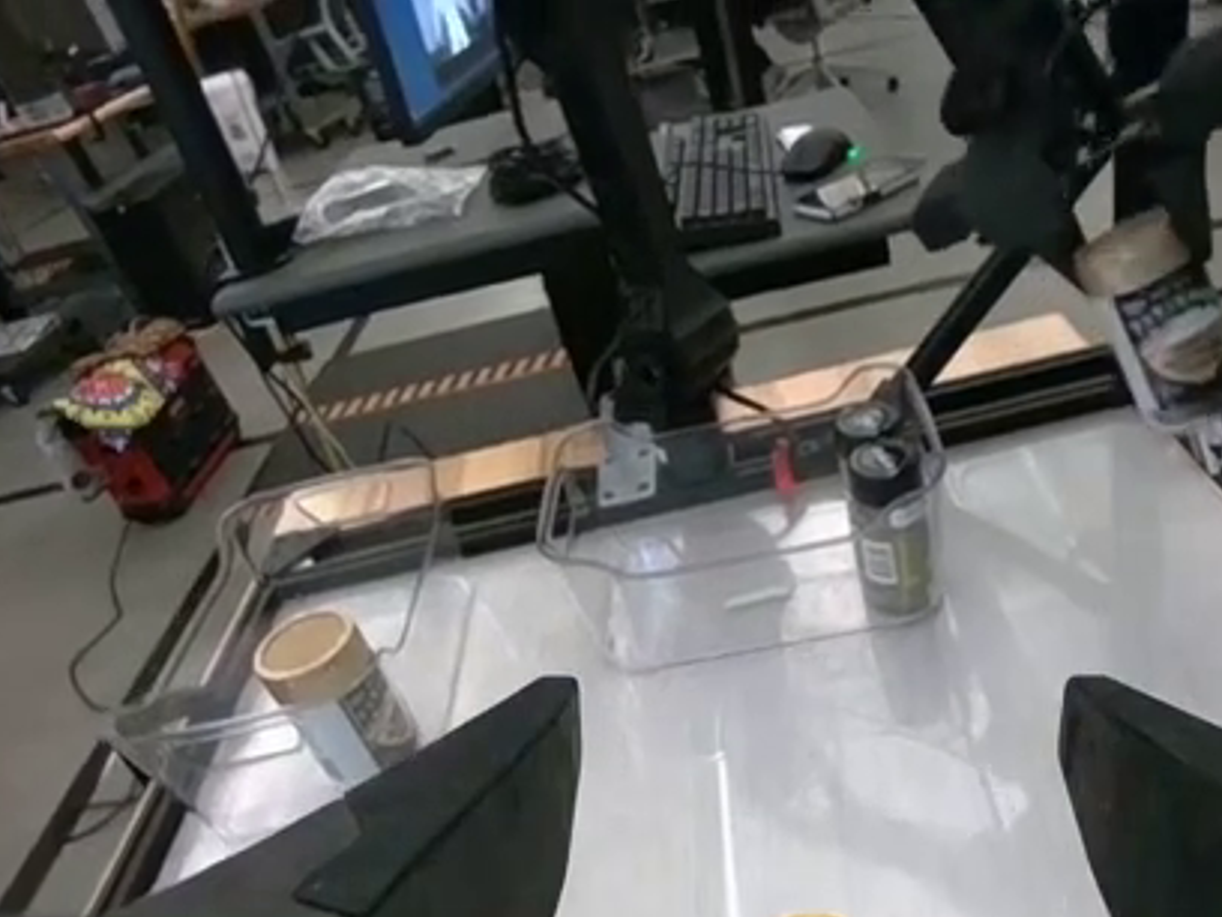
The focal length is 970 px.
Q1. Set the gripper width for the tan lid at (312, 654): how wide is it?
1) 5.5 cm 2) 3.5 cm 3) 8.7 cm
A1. 1

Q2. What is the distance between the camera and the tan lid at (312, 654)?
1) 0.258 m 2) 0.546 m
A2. 2

